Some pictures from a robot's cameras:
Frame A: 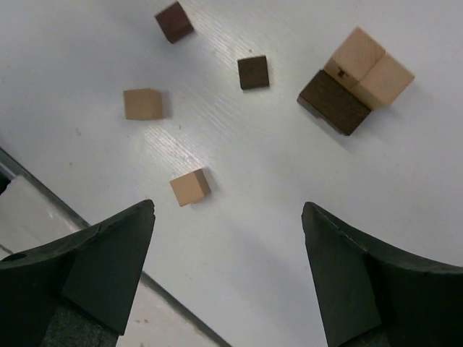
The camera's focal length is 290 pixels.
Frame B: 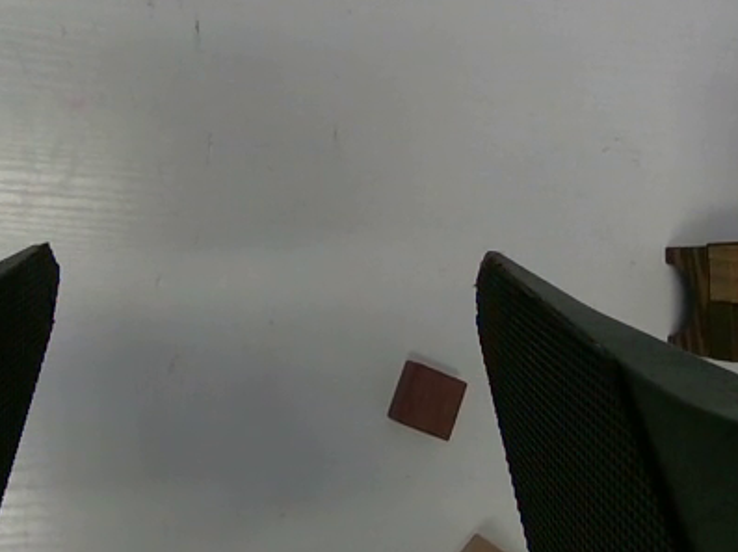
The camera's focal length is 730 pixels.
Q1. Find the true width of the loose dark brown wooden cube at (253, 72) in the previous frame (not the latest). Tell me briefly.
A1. Maybe 3.0 cm.

